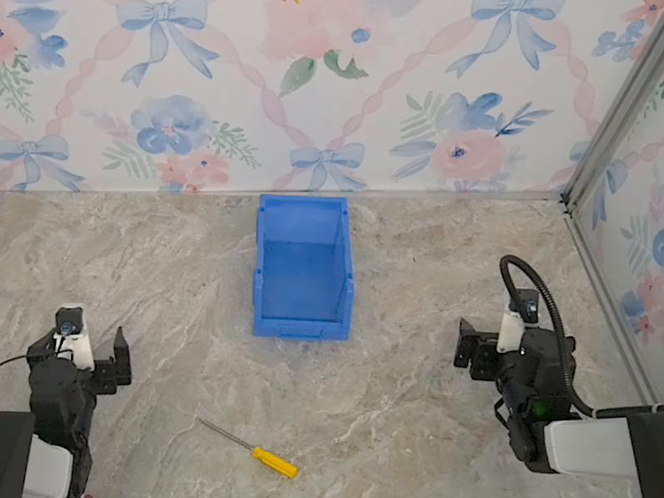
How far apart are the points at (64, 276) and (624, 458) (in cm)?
87.4
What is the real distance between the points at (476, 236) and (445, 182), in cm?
14.2
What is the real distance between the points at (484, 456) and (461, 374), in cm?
13.3
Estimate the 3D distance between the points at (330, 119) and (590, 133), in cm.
48.5
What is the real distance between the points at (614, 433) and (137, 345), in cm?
68.1
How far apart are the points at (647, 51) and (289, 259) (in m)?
0.67
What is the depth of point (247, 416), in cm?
94.0
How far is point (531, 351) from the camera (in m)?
0.74
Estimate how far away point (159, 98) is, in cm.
108.9
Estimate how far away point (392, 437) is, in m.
0.92
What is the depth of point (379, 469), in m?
0.89
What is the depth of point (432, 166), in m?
1.22
